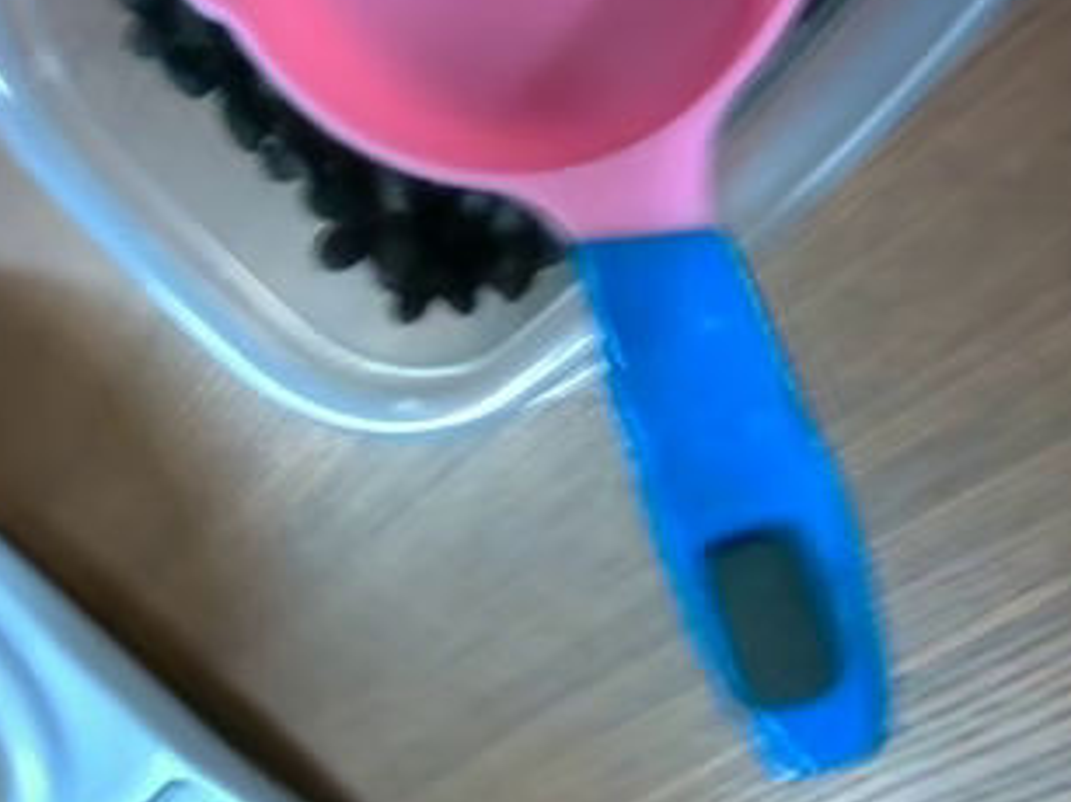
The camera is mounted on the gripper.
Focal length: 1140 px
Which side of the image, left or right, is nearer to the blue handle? right
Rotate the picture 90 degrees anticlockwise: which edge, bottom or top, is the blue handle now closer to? top
